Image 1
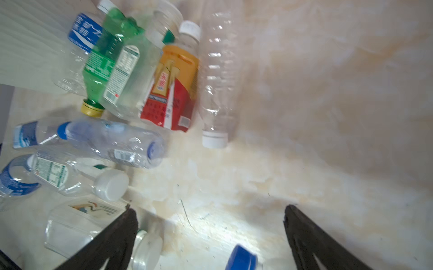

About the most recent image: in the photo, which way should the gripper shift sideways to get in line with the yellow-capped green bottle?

left

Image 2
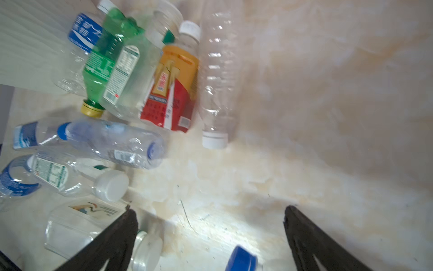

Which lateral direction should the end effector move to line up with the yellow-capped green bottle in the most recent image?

left

